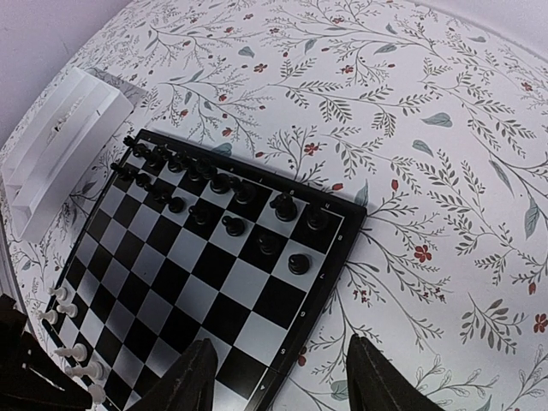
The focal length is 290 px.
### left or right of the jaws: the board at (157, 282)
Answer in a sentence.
Horizontally, the board at (157, 282) is offset from the gripper to the left.

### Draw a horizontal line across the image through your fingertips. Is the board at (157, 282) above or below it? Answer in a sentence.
In the image, the board at (157, 282) is above the fingertips.

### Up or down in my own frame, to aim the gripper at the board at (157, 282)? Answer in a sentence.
To aim directly at the board at (157, 282), the end effector must shift, in its own frame, down.

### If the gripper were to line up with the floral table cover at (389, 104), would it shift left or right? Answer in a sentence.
Horizontally, the floral table cover at (389, 104) is offset from the gripper to the right.

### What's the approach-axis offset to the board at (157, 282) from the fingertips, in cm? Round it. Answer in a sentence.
Projected onto the approach axis, the distance from the fingertips to the board at (157, 282) comes to 13 cm.

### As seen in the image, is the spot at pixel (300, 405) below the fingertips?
Yes.

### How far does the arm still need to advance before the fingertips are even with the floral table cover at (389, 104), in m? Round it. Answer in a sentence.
The along-axis distance from the fingertips to the floral table cover at (389, 104) works out to 0.22 m.

